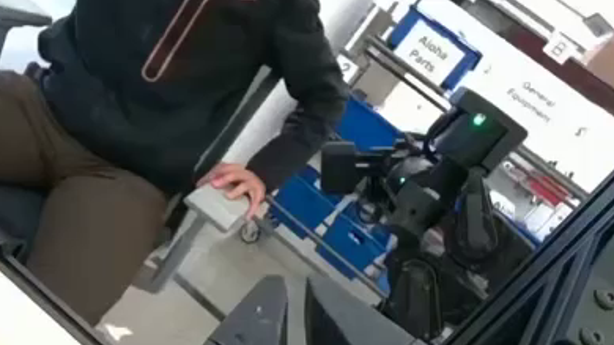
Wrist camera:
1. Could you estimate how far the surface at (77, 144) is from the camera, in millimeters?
631 millimeters
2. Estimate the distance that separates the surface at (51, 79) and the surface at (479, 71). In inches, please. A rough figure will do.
80 inches
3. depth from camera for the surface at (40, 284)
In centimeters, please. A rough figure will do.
31 centimeters
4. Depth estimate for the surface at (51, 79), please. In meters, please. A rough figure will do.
0.63 meters
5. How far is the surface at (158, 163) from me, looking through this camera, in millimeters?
667 millimeters
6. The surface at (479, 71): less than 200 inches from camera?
yes
